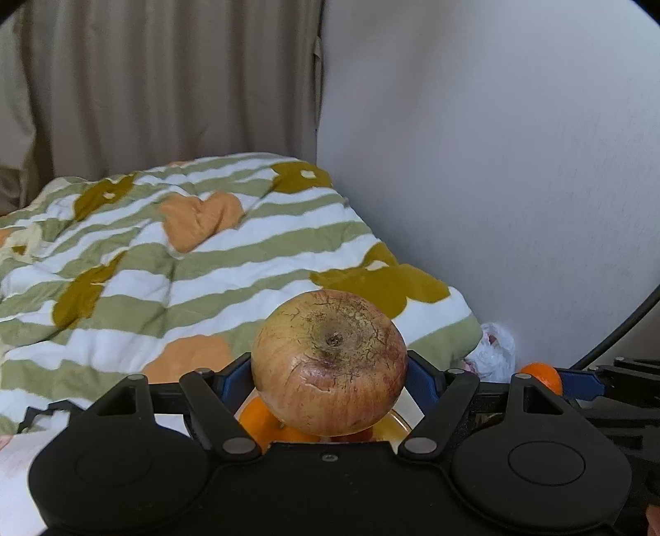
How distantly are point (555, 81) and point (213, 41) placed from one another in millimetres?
1057

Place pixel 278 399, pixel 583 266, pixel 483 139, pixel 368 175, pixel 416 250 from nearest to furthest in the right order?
pixel 278 399
pixel 583 266
pixel 483 139
pixel 416 250
pixel 368 175

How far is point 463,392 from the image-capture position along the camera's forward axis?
8.7 centimetres

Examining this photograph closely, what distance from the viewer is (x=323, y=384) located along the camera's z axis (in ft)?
0.354

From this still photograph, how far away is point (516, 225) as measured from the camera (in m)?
0.556

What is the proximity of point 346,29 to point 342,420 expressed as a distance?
3.667 ft

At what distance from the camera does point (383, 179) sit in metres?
0.891

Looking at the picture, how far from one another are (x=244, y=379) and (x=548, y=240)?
61.1 centimetres

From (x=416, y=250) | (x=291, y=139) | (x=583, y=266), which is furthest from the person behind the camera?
(x=291, y=139)

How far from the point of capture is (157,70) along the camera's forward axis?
29.77 inches

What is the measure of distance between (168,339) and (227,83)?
983mm

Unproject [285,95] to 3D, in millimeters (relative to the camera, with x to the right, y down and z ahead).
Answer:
(-186, -780, 1071)

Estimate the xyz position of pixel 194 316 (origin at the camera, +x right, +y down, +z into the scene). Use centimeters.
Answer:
(-24.8, 5.2, 52.0)

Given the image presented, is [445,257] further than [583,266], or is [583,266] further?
[445,257]

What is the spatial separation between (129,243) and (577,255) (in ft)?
3.092

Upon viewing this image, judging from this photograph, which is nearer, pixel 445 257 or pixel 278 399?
pixel 278 399

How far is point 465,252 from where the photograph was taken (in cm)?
70.3

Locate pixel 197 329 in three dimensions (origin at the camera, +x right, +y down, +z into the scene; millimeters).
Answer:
(-224, 71, 483)

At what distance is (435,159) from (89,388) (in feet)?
2.827

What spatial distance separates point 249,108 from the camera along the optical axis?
1077mm

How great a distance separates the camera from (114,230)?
63.7 cm

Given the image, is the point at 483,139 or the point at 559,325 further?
the point at 483,139

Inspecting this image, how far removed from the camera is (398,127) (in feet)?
2.491
